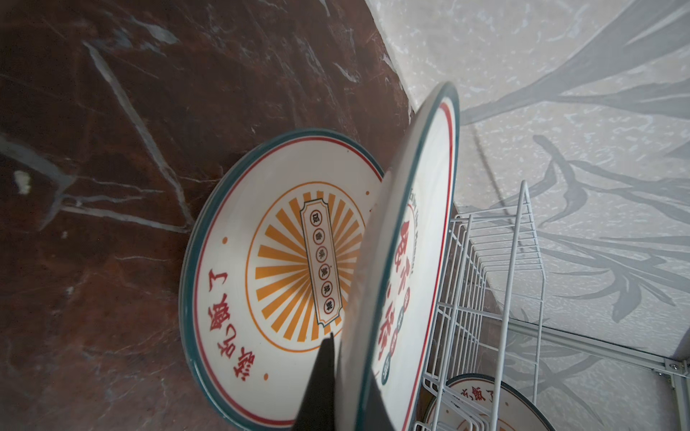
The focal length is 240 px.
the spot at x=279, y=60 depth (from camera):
7 inches
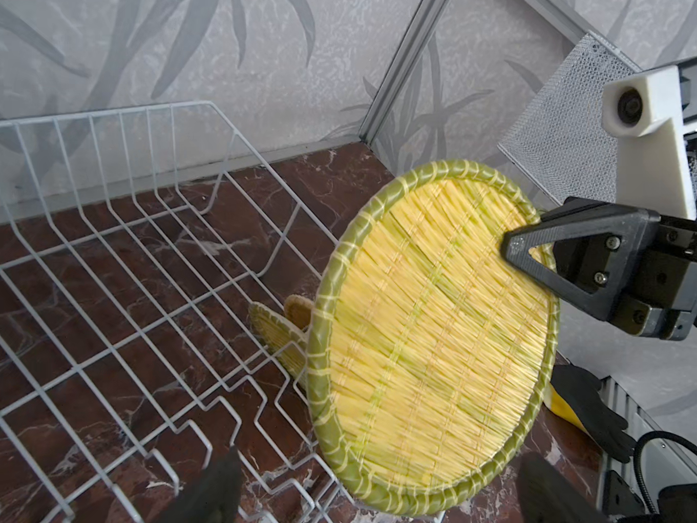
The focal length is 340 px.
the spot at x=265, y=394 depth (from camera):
15 inches
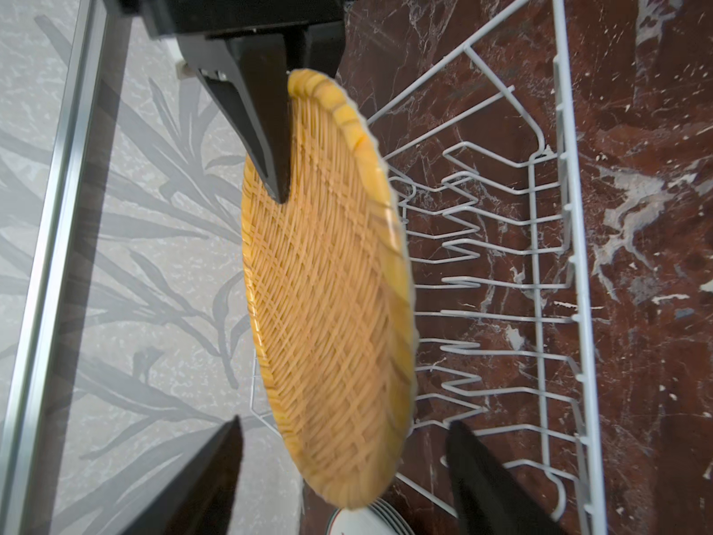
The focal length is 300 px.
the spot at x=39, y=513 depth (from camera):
15 inches
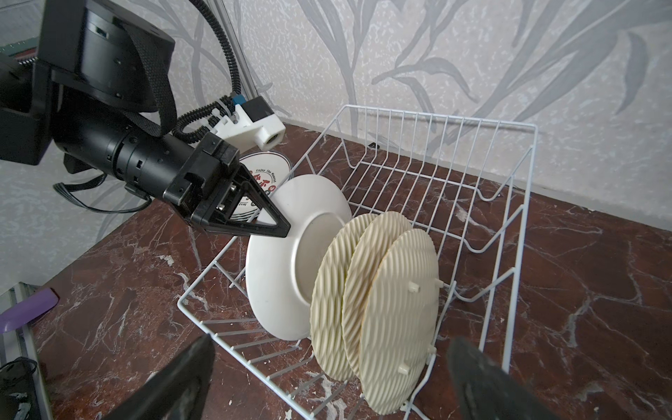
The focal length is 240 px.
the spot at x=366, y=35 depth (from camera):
18 inches
